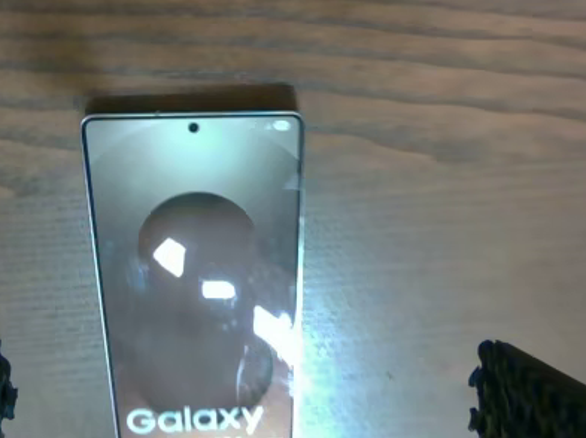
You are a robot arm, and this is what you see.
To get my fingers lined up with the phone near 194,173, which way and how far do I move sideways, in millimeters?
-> left 19 mm
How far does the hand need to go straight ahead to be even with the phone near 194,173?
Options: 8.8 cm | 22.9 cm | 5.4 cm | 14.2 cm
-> 8.8 cm
